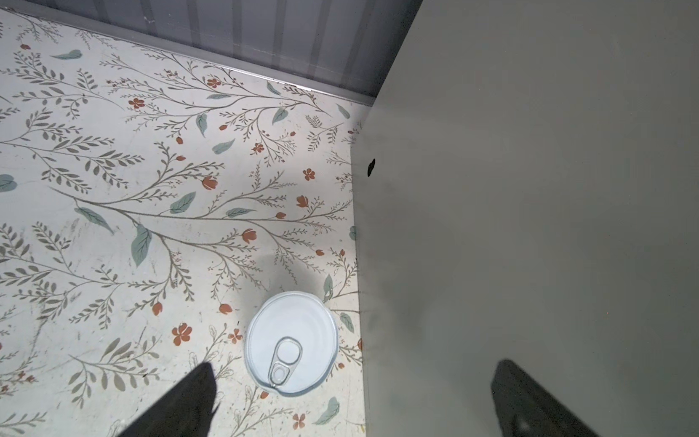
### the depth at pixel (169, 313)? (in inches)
~10.4 in

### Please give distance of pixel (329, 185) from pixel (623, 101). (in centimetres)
~30.5 cm

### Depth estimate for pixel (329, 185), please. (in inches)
~14.8 in

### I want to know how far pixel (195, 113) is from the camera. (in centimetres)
~35.6 cm

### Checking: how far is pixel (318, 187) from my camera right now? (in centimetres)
~36.9 cm

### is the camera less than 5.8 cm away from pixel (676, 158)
no

